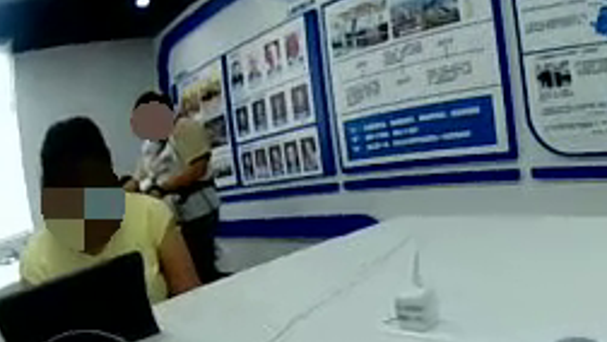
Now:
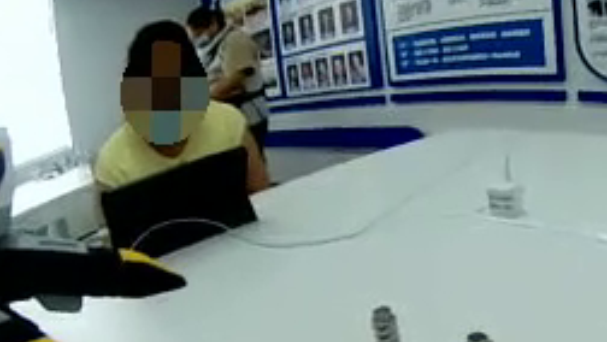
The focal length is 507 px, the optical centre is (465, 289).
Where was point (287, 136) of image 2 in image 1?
[243, 225]
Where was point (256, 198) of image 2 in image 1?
[161, 307]
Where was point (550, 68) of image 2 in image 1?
[502, 146]
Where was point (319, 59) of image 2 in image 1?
[272, 146]
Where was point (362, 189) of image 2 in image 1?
[275, 295]
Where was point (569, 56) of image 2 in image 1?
[521, 132]
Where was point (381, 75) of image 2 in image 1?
[333, 162]
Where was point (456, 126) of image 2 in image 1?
[406, 213]
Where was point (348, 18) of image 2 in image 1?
[299, 102]
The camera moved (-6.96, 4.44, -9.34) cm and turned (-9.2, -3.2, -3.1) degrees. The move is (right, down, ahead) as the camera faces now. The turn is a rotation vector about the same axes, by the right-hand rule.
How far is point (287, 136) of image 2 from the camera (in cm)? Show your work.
In image 1: (243, 225)
Lens distortion: too large to triangulate
Depth ≈ 386.9 cm
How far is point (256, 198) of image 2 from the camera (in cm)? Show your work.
In image 1: (161, 307)
Lens distortion: too large to triangulate
Depth ≈ 86.4 cm
